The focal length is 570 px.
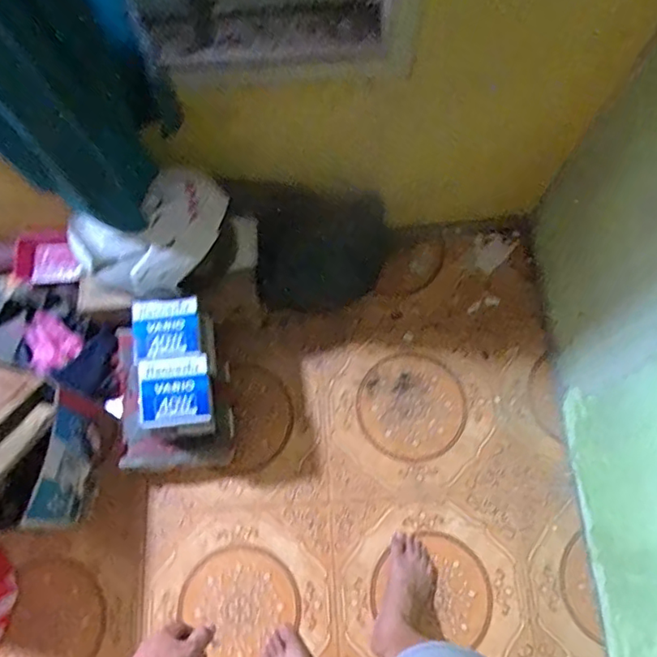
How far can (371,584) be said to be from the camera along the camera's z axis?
1.189m

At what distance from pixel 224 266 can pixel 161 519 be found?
560 mm

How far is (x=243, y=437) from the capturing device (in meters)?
1.259

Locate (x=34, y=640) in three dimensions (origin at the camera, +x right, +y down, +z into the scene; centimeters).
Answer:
(-60.1, 63.8, 116.9)

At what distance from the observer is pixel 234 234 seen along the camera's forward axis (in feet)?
3.924

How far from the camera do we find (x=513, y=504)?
1.242 m

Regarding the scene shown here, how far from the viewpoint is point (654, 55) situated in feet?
3.921

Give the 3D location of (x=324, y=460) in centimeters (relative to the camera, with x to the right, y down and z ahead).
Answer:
(-0.8, 29.5, 128.1)

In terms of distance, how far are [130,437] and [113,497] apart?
0.140 metres

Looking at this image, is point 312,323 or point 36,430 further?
point 312,323

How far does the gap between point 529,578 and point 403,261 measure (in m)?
0.755

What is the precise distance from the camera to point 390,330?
53.83 inches

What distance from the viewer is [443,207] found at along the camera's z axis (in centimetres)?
137.3

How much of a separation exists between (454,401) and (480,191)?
50.4 centimetres

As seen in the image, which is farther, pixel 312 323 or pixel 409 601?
pixel 312 323

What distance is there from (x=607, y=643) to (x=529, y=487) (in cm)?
32.2

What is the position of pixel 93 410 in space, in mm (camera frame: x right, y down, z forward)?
(-491, 170, 1195)

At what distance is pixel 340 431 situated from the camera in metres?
1.302

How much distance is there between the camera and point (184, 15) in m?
0.888

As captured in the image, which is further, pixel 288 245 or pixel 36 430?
pixel 288 245

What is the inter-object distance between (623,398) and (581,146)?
1.955ft

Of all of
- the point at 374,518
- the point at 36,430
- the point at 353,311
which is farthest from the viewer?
the point at 353,311

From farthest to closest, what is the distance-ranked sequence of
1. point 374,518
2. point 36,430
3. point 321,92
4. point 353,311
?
point 353,311, point 374,518, point 321,92, point 36,430
